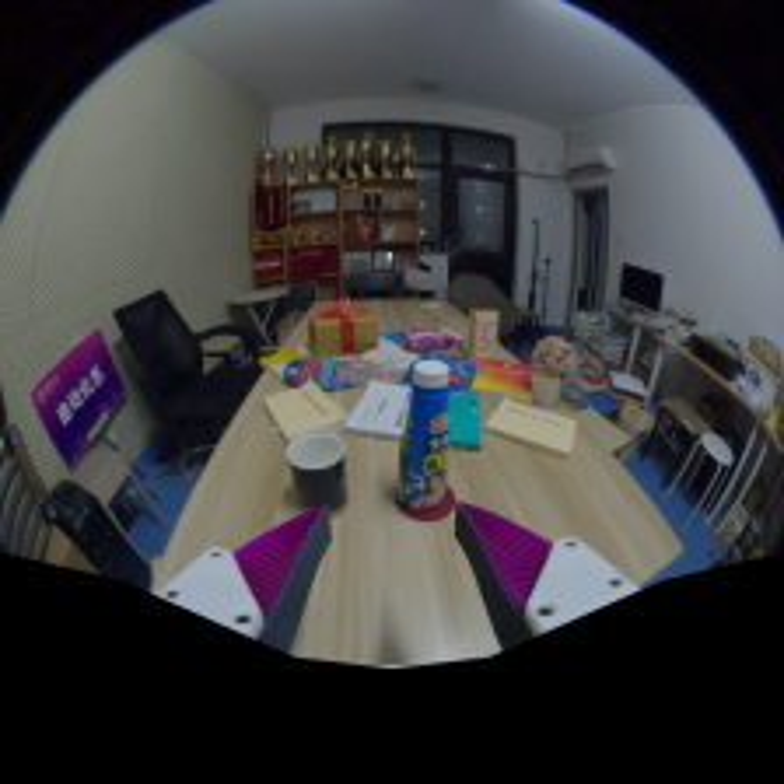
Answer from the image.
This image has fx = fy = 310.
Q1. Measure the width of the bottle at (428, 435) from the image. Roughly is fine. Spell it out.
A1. Five centimetres.

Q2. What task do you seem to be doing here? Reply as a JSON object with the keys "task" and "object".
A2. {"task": "apparently reaching to grasp an item on the table, or having just released it", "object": "blue bottle with a white cap"}

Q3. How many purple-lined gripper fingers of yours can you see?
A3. Two fingers

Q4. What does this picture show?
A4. A fisheye view of a cluttered office, with a gripper open over a long wooden table that holds various items, and shelves topped with gold trophies in the background.

